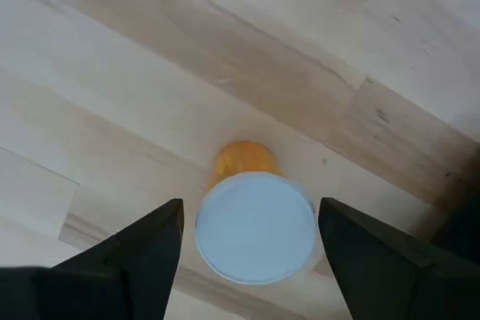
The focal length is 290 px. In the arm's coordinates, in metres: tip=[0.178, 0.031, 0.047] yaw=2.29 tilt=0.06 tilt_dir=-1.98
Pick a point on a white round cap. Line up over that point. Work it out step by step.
White round cap: at (256, 227)
Going straight down, the gripper lands at: (252, 209)
Gap right in the image ≈ 0.001 m
Gap up in the image ≈ -0.003 m
Image right, in the arm's axes = (cos(yaw), sin(yaw)) = (cos(2.29), sin(2.29)) = (-0.659, 0.752)
Image up, in the arm's axes = (-sin(yaw), cos(yaw)) = (-0.752, -0.659)
Move = gap right · image right + gap up · image up = 0.001 · (-0.659, 0.752) + (-0.003) · (-0.752, -0.659) = (0.002, 0.003) m
Target = tip + move = (0.178, 0.031) + (0.002, 0.003) = (0.180, 0.034) m
Length of the move = √(0.002² + 0.003²) = 0.004 m
Already lined up (within 0.02 m)? 0.004 < 0.02, so yes
